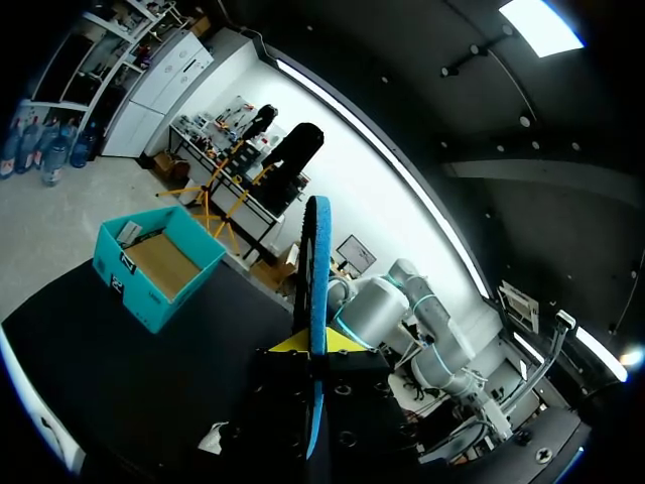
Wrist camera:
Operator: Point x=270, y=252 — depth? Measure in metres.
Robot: around 3.42 meters
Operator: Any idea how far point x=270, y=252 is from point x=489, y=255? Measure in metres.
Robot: around 4.08 meters
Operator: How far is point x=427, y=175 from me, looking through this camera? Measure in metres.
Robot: around 2.82 meters
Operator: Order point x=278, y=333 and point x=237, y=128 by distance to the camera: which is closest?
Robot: point x=278, y=333
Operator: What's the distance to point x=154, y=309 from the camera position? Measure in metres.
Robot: around 0.38 meters
